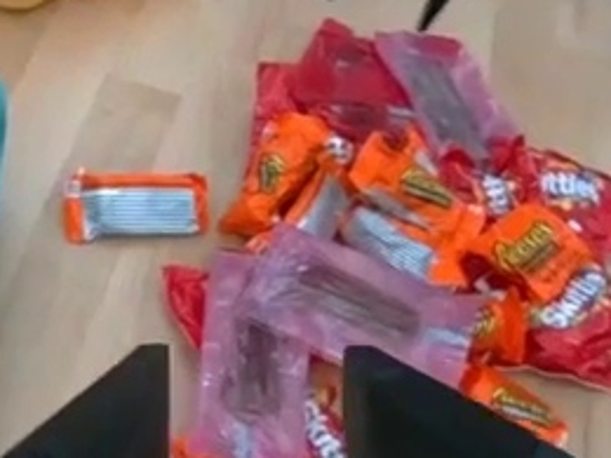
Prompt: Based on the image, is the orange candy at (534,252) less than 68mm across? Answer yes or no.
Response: yes

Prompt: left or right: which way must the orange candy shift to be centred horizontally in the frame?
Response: left

